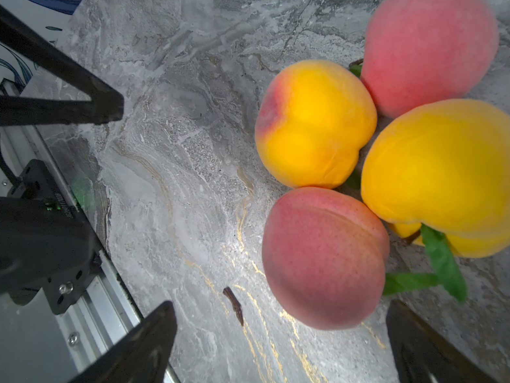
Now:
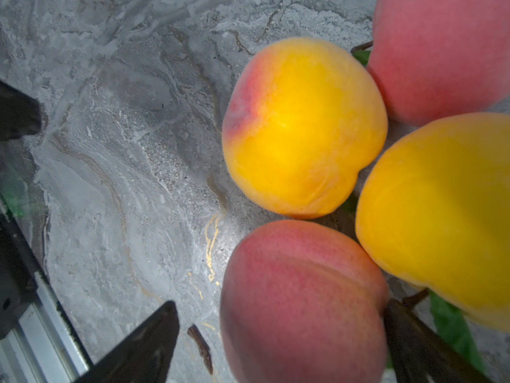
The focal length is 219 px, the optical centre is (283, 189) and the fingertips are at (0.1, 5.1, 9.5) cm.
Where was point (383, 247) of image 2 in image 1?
[383, 193]
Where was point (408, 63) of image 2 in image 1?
[387, 73]
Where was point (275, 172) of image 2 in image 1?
[298, 152]
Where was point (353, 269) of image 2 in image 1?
[357, 216]
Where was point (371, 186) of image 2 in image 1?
[372, 152]
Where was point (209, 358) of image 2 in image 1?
[240, 312]
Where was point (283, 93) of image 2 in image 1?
[299, 97]
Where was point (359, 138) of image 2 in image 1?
[355, 123]
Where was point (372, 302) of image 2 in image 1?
[374, 240]
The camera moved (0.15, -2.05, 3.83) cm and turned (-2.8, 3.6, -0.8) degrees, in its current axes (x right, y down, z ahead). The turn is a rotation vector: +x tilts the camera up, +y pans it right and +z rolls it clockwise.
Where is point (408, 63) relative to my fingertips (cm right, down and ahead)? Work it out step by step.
Same point in image 1: (387, 73)
Lens distortion: small
Corrected for the turn = (387, 73) rotated by (2.8, -3.6, 0.8) degrees = (375, 64)
Shift in x = 375 − 408 = -33 px
Pixels from centre = 375 − 283 = 92 px
Depth = (focal length × move right − pixels from centre × move ahead) / shift = (219 × 0.15 − 92 × 3.83) / (-33) = (32.85 − 352.36) / (-33) = -319.51 / (-33) = 9.7 cm
Right of the camera ≈ 5.6 cm
Down from the camera ≈ -5.2 cm
From the fingertips = (right, down, depth) − fingertips = (5.6, -5.2, 9.7) − (0.1, 5.1, 9.5) = (5.5, -10.3, 0.2) cm
If I closed now, would that point be between the fingertips? no
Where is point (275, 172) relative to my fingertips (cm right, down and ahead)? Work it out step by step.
Same point in image 1: (298, 152)
Lens distortion: small
Corrected for the turn = (298, 152) rotated by (2.8, -3.6, 0.8) degrees = (285, 141)
Shift in y = 141 − 172 = -31 px
Pixels from centre = 141 − 189 = -48 px
Depth = (focal length × move down − pixels from centre × move ahead) / shift = (219 × (-2.05) − (-48) × 3.83) / (-31) = (-448.95 − (-183.84)) / (-31) = -265.11 / (-31) = 8.6 cm
Right of the camera = (x − centre x) × depth / focal length = (275 − 283) × 8.6 / 219 = -0.3 cm
Down from the camera = (y − centre y) × depth / focal length = (172 − 189) × 8.6 / 219 = -0.7 cm
From the fingertips = (right, down, depth) − fingertips = (-0.3, -0.7, 8.6) − (0.1, 5.1, 9.5) = (-0.4, -5.8, -0.9) cm
If I closed now, would that point be between the fingertips? no
